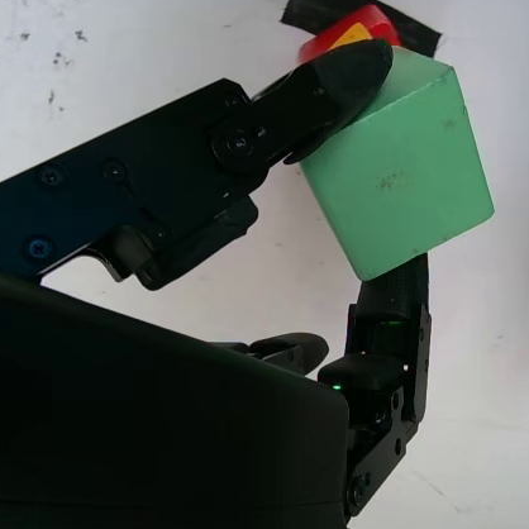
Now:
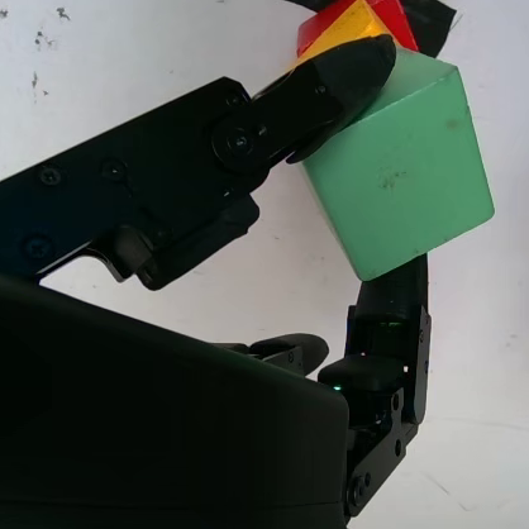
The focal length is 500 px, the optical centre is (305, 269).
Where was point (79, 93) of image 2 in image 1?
[92, 108]
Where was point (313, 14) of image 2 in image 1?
[312, 37]
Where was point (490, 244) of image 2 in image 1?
[477, 249]
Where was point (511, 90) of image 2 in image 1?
[493, 105]
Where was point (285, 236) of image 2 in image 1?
[284, 242]
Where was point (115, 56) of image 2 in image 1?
[128, 74]
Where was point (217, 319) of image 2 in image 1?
[218, 324]
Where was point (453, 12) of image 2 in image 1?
[439, 35]
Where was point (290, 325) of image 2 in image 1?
[289, 326]
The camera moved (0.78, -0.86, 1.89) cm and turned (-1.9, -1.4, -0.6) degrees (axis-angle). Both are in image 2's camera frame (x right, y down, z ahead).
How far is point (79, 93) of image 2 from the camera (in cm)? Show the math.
Match in image 1: (92, 108)
Lens distortion: small
With the camera's turn undone = (92, 108) rotated by (1.9, 1.4, 0.6) degrees = (106, 89)
Parallax in x = 106 - 79 = 27 px
Pixels from centre = 106 - 305 = -199 px
Depth = (focal length × move right - pixels from centre × move ahead) / parallax = (500 × 0.78 - (-199) × 1.89) / 27 = (390 - (-376.11)) / 27 = 766.11 / 27 = 28.4 cm
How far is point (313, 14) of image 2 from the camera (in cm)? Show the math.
Match in image 1: (312, 37)
Lens distortion: small
With the camera's turn undone = (312, 37) rotated by (1.9, 1.4, 0.6) degrees = (327, 17)
Parallax in x = 327 - 313 = 14 px
Pixels from centre = 327 - 305 = 22 px
Depth = (focal length × move right - pixels from centre × move ahead) / parallax = (500 × 0.78 - 22 × 1.89) / 14 = (390 - 41.58) / 14 = 348.42 / 14 = 24.9 cm
